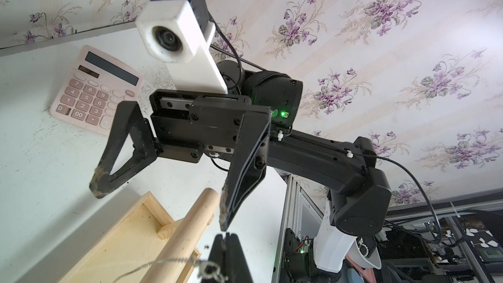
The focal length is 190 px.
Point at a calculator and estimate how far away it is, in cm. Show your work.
Position in the image: (102, 81)
Opposite edges: (81, 126), (117, 59)
Apparent size = sqrt((117 - 81)^2 + (126 - 59)^2) = 76 px
True size: about 14.7 cm
Distance = focal length * true size / apparent size = 190 * 14.7 / 76 = 36.8 cm
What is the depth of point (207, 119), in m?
0.176
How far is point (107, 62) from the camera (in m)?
0.390
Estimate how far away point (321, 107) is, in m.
0.632
